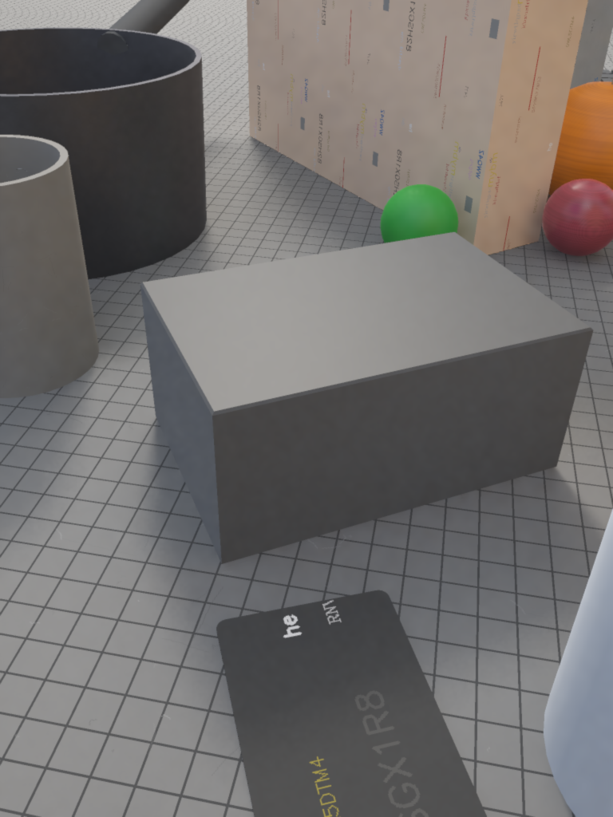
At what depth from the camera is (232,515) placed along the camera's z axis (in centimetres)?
24.0

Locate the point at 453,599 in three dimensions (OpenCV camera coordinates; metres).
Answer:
(0.046, 0.059, 0.241)

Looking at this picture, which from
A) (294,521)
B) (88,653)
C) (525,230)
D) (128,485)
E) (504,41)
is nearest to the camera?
(88,653)

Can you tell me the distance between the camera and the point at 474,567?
0.826 ft

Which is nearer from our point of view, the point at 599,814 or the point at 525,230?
the point at 599,814

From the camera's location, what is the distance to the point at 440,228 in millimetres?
411

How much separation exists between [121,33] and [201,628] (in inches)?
15.87

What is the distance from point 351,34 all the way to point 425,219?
151mm

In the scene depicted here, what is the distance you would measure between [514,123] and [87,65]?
277mm

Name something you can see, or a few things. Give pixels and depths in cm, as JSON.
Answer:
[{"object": "box", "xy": [355, 385], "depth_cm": 23.0}, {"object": "mug", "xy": [41, 272], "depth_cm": 30.1}]

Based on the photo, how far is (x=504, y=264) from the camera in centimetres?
44.0

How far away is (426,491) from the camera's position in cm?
27.1

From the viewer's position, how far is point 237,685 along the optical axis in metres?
0.21

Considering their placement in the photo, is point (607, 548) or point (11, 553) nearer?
point (607, 548)

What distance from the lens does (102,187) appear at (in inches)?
15.33

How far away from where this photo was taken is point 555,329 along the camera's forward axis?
10.10 inches

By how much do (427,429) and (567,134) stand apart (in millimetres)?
300

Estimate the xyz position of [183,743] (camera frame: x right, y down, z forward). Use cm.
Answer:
(-3.2, 8.7, 20.0)
